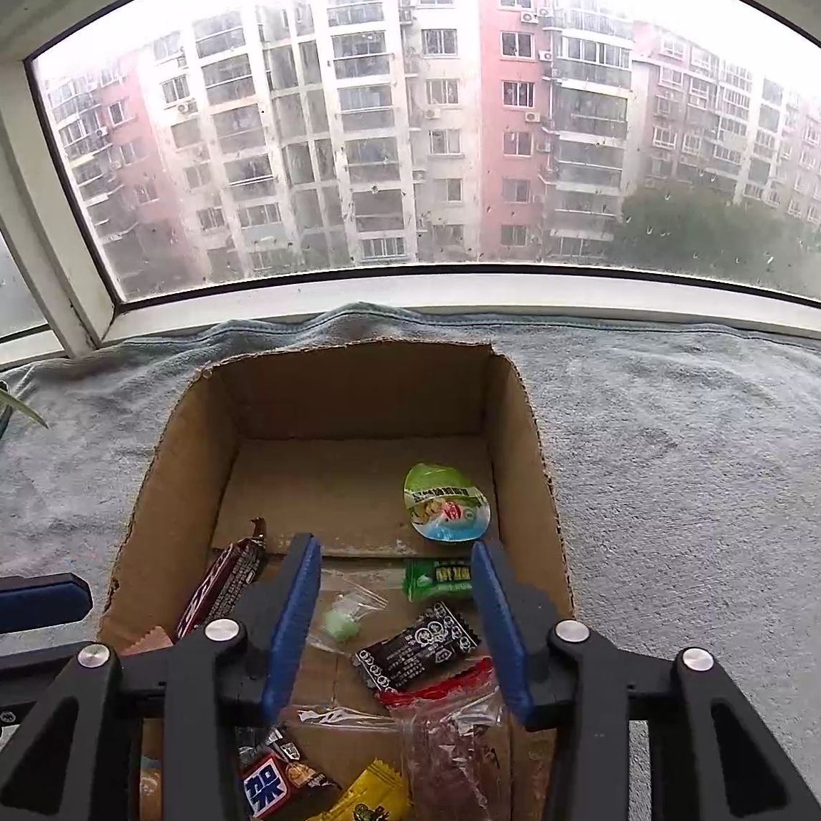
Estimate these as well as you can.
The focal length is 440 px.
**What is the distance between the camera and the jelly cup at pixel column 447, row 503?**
The jelly cup at pixel column 447, row 503 is at a depth of 0.201 meters.

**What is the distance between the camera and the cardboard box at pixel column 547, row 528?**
The cardboard box at pixel column 547, row 528 is at a depth of 0.155 meters.

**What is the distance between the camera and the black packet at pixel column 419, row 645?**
The black packet at pixel column 419, row 645 is at a depth of 0.173 meters.

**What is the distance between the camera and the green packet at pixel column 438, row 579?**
The green packet at pixel column 438, row 579 is at a depth of 0.196 meters.

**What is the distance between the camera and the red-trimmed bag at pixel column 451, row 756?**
The red-trimmed bag at pixel column 451, row 756 is at a depth of 0.116 meters.

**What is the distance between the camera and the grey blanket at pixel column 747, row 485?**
The grey blanket at pixel column 747, row 485 is at a depth of 0.214 meters.

